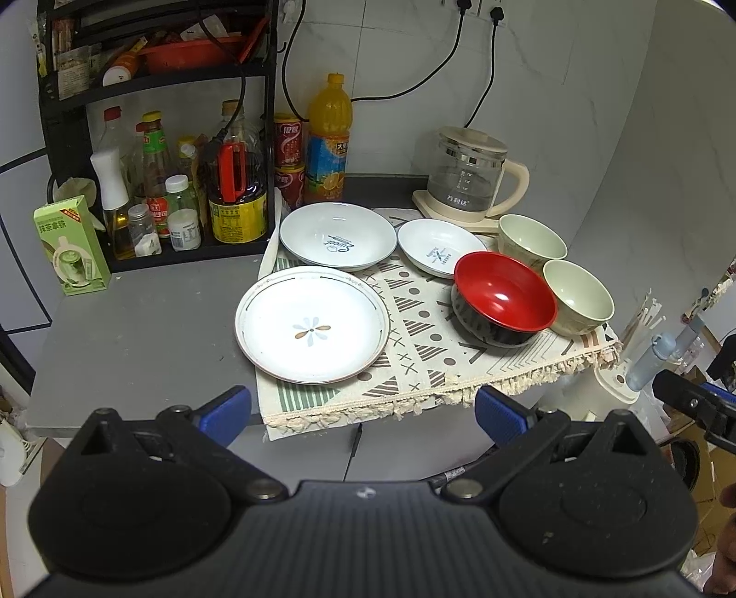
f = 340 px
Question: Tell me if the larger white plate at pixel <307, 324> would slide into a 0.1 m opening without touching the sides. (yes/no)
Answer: no

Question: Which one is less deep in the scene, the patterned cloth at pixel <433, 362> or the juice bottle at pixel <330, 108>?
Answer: The patterned cloth is closer.

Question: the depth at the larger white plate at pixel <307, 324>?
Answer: Maybe 46.2 cm.

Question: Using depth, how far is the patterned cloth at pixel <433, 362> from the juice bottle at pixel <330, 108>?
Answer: Roughly 46.9 cm in a straight line.

